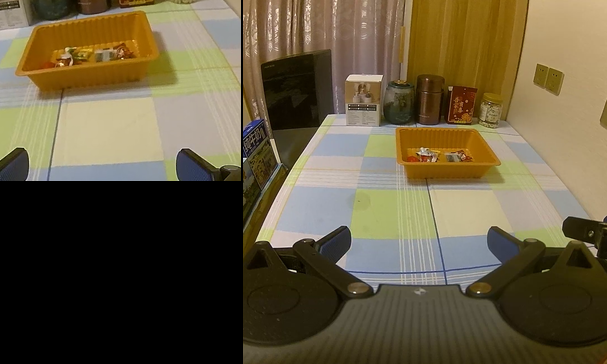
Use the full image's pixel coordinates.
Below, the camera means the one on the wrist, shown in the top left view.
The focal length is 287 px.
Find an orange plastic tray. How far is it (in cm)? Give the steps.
Position in the image: (92, 77)
Edges: (19, 61), (156, 44)
Span in the image = sqrt((156 - 19)^2 + (61 - 44)^2) = 138 px
True span ≈ 27.2 cm
Depth = focal length * true span / span in the image = 287 * 27.2 / 138 = 56.6 cm
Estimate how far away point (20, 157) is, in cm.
11.7
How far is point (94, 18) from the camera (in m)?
0.668
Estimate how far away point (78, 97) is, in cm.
54.5
